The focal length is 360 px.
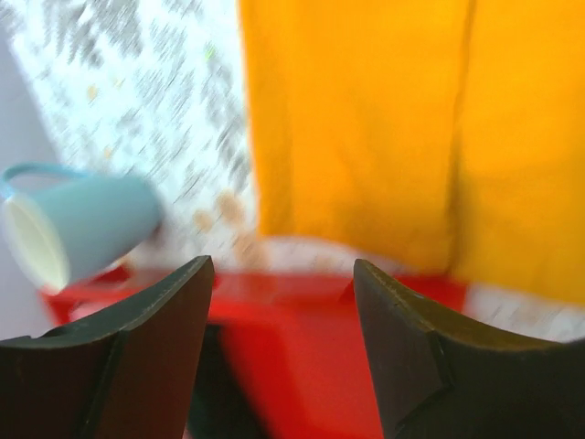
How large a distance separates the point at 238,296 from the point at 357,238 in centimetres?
8.8

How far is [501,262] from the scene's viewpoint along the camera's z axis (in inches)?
7.63

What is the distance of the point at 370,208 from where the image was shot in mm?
226

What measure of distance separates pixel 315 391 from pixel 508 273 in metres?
0.202

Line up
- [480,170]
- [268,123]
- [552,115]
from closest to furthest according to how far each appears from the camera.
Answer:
[552,115] → [480,170] → [268,123]

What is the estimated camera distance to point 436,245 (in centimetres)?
20.8

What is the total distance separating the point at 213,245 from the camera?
12.80 inches

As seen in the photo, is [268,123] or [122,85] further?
[122,85]

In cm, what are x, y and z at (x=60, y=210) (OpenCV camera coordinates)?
(-17.1, -0.9, 27.0)

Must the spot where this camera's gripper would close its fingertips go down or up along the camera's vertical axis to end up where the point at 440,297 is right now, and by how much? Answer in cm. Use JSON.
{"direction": "down", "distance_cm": 2.6}

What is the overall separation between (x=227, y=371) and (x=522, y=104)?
0.325m

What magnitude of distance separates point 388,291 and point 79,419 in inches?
3.14

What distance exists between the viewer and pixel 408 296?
10.0 cm

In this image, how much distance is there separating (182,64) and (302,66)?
104 mm

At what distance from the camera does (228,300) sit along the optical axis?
0.748 ft

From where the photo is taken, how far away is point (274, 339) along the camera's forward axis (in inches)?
12.72

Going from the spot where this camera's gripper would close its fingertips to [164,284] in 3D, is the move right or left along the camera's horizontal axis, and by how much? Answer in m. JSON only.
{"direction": "left", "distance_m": 0.035}

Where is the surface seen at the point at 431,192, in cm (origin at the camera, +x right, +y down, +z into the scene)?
(8.3, -1.7, 20.3)

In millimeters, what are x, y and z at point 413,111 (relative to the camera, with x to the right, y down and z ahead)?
(69, -60, 193)

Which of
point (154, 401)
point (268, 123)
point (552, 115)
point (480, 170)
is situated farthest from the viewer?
point (268, 123)

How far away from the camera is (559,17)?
149 millimetres

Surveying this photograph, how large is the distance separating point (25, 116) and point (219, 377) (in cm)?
37.0

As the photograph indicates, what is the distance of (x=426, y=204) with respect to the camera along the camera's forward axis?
20.7 centimetres

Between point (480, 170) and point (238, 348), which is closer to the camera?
point (480, 170)

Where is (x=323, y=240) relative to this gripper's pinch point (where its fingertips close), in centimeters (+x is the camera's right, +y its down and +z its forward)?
(2.8, -0.6, 10.8)

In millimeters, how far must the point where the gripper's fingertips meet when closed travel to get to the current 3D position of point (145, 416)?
79

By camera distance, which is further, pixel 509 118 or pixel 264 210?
pixel 264 210
